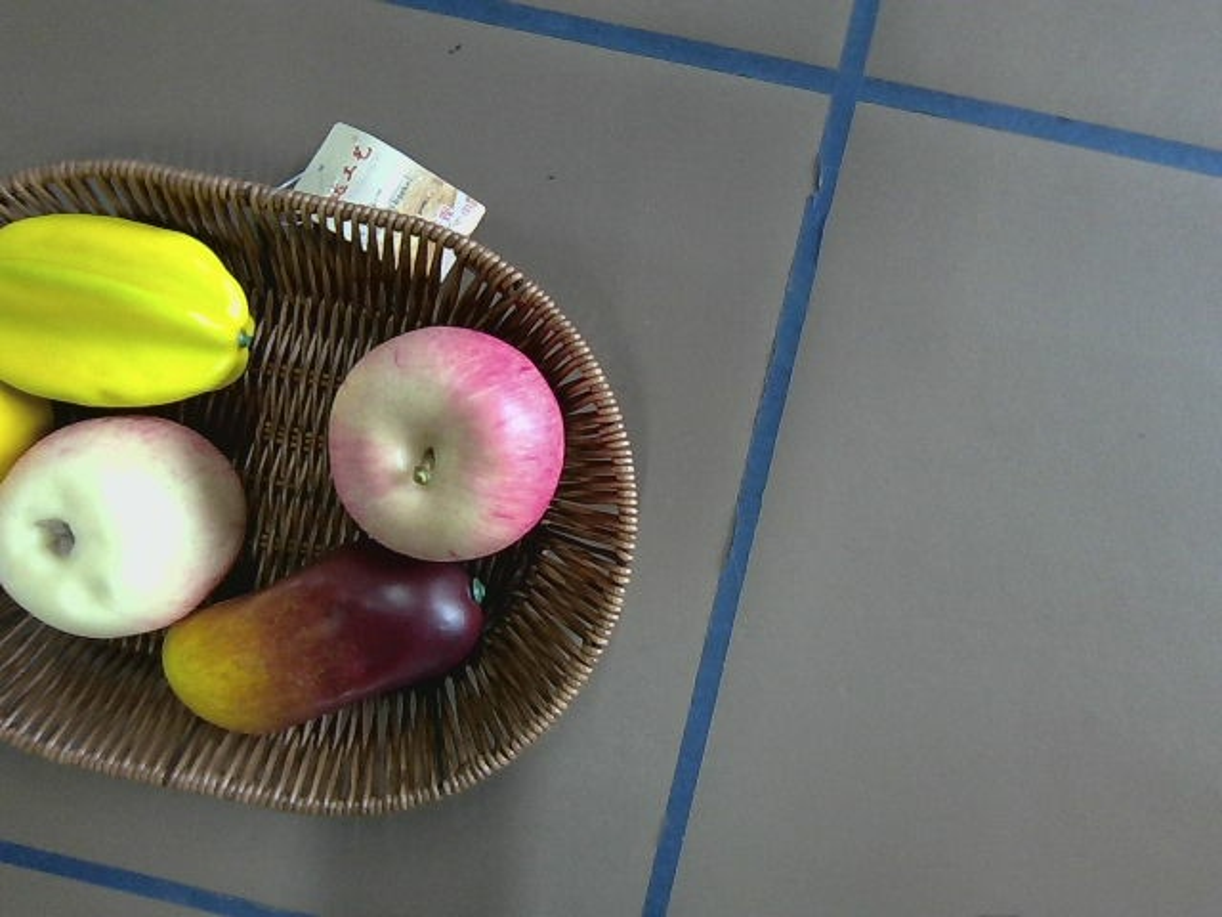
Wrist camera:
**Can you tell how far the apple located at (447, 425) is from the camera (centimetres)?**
Approx. 28.3 cm.

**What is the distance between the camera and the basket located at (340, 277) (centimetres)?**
Approx. 34.3 cm.

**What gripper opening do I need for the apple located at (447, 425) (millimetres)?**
Approx. 77 mm.

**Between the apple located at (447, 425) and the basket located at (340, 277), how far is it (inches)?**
Approx. 3.9 in.

